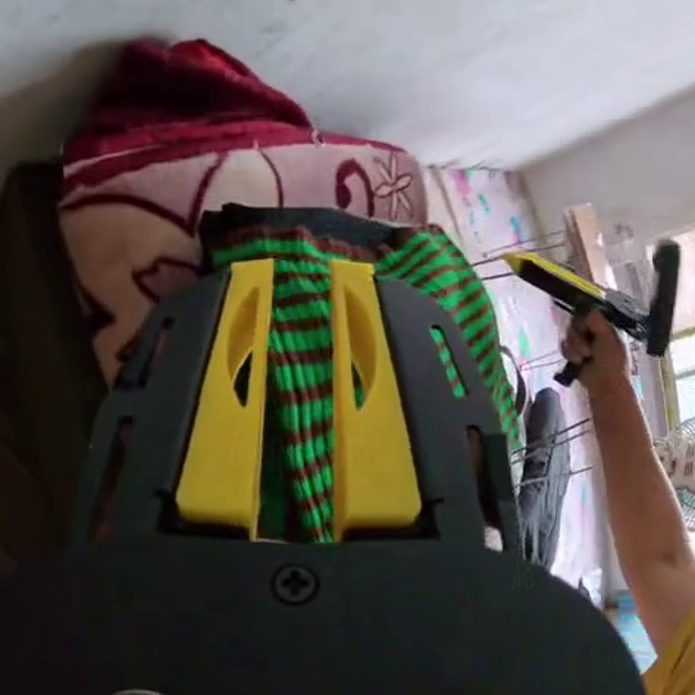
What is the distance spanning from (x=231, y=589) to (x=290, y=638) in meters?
0.010

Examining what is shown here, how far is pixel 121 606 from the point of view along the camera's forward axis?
46 millimetres

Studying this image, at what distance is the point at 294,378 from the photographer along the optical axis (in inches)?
8.59

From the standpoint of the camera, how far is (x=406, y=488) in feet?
0.238

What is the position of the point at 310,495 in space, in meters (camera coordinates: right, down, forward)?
(-0.018, 0.081, 0.221)

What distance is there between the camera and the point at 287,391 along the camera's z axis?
8.41 inches

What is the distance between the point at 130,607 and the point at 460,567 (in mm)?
46

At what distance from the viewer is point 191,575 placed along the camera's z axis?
0.167 feet

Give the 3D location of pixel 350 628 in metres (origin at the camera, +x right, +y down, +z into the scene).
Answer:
(0.002, 0.038, 0.049)

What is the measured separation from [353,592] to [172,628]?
24mm

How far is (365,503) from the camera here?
70 mm

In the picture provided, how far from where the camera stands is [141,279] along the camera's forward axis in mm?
262

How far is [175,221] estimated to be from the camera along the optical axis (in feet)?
0.892

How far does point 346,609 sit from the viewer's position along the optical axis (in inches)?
2.01

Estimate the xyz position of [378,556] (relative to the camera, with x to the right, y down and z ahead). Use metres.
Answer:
(0.005, 0.030, 0.057)
